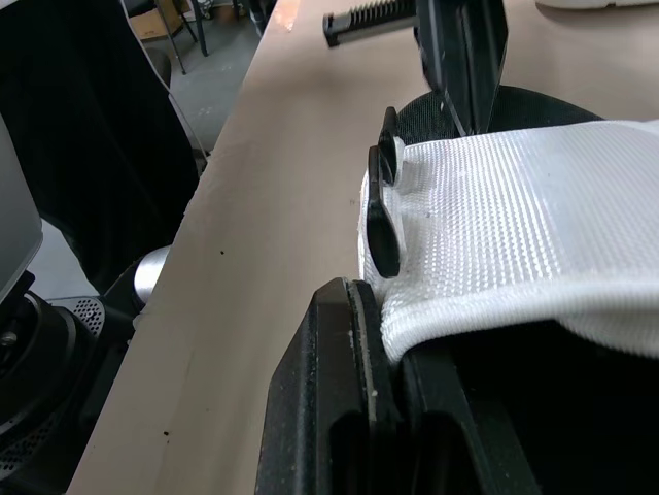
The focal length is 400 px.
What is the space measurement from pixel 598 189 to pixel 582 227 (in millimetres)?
14

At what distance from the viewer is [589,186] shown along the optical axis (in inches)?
3.14

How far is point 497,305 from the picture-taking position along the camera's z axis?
61 mm

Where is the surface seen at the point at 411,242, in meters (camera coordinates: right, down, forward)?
(0.015, -0.001, 0.077)

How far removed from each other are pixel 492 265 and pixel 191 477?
8.6 centimetres

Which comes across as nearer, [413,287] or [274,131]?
[413,287]

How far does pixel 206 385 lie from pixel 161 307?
1.50 inches

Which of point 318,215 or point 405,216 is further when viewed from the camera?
point 318,215

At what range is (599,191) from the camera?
0.08 meters

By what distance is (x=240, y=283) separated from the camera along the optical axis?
137 millimetres

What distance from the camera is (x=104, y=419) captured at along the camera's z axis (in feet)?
0.38

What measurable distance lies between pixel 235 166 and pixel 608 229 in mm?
151

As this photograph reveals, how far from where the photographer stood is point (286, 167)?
174 millimetres

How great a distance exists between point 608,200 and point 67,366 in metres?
0.30

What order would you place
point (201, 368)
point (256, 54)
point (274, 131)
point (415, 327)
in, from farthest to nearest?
point (256, 54), point (274, 131), point (201, 368), point (415, 327)

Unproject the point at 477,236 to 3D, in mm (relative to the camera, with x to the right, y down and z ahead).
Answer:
(27, -2, 75)

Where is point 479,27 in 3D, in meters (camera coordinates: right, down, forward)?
(0.043, -0.064, 0.117)

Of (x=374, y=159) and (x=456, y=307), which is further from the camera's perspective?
(x=374, y=159)

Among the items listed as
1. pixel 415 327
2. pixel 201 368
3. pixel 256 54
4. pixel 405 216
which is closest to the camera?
pixel 415 327

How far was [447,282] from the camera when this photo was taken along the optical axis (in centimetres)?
6.6

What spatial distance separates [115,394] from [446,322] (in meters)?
0.10

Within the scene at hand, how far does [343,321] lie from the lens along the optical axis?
63 mm

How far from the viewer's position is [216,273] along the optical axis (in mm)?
143
